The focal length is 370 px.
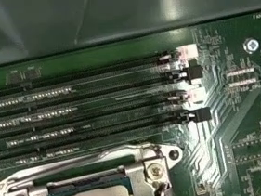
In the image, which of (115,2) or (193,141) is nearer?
(115,2)

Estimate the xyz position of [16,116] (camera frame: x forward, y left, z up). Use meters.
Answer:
(0.178, 0.057, -0.009)

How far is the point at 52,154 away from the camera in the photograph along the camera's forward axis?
18.2cm

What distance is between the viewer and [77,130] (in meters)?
0.18

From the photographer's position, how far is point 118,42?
18.8 cm

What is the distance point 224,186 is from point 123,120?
65mm

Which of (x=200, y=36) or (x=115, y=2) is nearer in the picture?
(x=115, y=2)

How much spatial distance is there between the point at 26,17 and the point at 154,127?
105mm

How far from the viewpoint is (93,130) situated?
0.18 m

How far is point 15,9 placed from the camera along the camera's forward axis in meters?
0.10

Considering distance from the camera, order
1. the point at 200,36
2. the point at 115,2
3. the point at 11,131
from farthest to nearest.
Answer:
the point at 200,36
the point at 11,131
the point at 115,2

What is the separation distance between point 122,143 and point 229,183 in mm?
62

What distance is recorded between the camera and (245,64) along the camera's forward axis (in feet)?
0.67

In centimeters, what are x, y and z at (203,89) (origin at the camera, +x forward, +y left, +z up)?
(18.9, -3.6, 0.4)

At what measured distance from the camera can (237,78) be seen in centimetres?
20.2

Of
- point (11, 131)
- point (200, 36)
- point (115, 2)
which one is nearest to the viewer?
point (115, 2)

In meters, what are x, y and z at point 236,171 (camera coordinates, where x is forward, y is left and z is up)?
(0.202, -0.055, -0.039)

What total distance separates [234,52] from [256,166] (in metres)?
0.06

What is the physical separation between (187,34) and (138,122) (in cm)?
5.2

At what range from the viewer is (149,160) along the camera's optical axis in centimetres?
18.8

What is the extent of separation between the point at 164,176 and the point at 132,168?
1.8cm

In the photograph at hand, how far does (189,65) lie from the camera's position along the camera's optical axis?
0.18m
